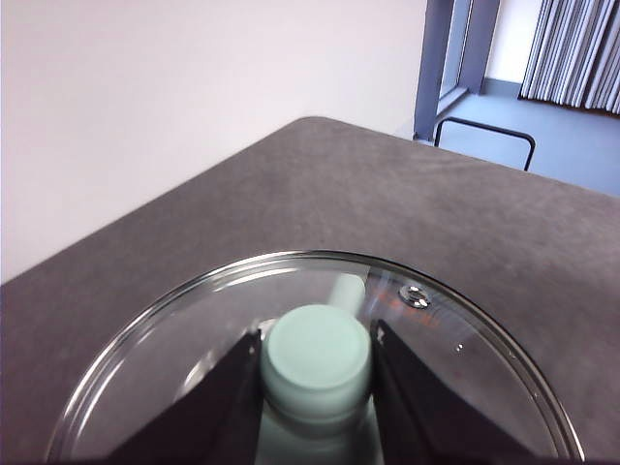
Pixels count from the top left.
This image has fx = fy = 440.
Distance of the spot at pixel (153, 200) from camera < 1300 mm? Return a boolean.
true
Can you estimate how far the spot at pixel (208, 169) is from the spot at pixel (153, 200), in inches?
4.8 in
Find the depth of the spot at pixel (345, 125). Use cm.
94.4 cm
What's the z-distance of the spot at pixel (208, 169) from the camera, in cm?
79.7 cm
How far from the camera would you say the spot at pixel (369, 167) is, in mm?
805 mm
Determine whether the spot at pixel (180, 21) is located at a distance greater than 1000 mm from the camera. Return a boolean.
false
